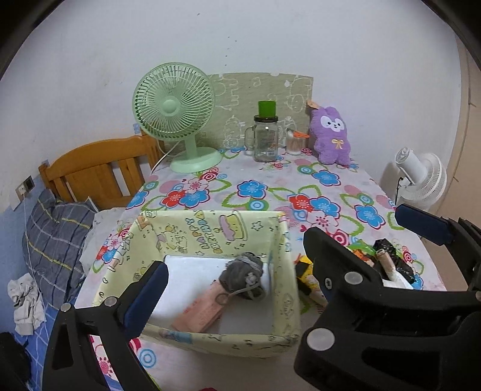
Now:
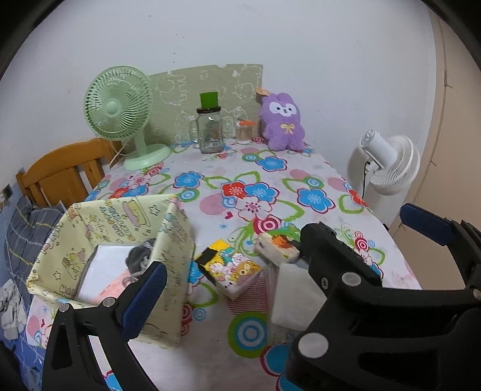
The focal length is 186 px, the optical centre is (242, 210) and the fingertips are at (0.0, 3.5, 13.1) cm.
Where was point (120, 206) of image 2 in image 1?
[215, 219]
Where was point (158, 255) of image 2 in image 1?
[289, 274]
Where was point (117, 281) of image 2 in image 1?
[206, 297]
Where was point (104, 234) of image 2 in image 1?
[181, 245]
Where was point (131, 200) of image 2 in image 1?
[232, 214]
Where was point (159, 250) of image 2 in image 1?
[289, 270]
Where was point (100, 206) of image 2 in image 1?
[187, 217]
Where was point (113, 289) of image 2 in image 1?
[200, 306]
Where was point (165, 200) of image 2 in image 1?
[271, 218]
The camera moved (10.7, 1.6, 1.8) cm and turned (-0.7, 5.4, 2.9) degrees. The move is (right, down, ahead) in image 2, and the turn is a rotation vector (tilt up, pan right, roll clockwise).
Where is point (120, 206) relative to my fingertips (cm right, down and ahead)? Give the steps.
Same point in image 1: (215, 219)
Lens distortion: too large to triangulate
Depth by eye ~ 20.6 cm
Right of the camera ~ -16.1 cm
Down from the camera ~ -0.5 cm
Offset = (right, down, depth) - fingertips = (-16.1, -0.5, 20.6) - (0.0, 3.5, 13.1) = (-16.1, -4.0, 7.5) cm
Is that point where the fingertips would close? no
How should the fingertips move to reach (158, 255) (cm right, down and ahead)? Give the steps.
Same point in image 1: (289, 274)
Lens distortion: too large to triangulate
Depth by eye ~ 14.5 cm
Right of the camera ~ -7.2 cm
Down from the camera ~ 3.9 cm
Offset = (right, down, depth) - fingertips = (-7.2, 3.9, 14.5) - (0.0, 3.5, 13.1) = (-7.2, 0.4, 1.4) cm
Is that point where the fingertips would close? no
